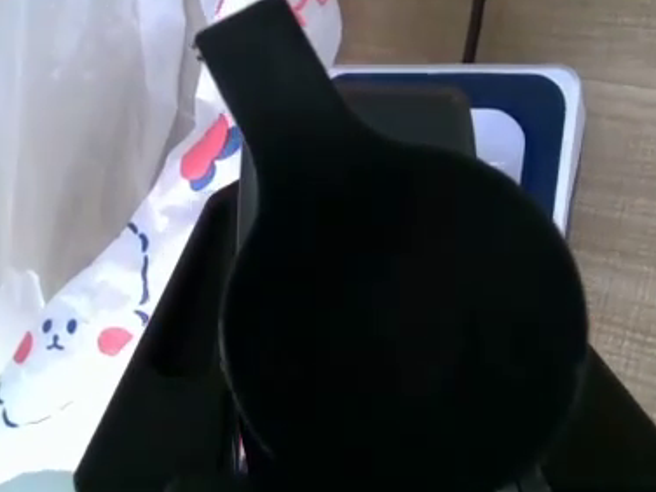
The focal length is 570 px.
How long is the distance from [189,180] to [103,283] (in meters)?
0.05

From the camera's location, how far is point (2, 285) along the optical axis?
310 millimetres

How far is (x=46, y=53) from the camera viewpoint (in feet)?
0.94

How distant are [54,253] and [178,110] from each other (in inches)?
4.36

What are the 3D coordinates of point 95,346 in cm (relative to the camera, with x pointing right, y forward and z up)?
(-9.0, 21.1, -3.9)

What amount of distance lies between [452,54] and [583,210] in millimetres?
90

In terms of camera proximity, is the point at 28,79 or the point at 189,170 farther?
the point at 28,79

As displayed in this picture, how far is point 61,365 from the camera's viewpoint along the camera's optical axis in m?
0.22

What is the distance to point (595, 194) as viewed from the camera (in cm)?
23.4

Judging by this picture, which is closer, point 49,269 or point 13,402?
point 13,402

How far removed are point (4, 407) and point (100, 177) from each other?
5.51 inches

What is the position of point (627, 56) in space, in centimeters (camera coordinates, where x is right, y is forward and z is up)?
(11.8, 23.1, 7.6)

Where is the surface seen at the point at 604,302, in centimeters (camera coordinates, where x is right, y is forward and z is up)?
(10.9, 23.2, -2.2)

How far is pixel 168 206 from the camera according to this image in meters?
0.20

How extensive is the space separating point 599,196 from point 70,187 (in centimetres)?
27.1

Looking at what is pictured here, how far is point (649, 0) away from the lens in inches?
8.97

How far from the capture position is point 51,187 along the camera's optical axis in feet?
1.02

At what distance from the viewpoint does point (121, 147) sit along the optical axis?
12.43 inches

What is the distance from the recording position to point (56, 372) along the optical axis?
219mm

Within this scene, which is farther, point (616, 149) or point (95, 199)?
point (95, 199)

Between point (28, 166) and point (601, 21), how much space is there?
0.955ft
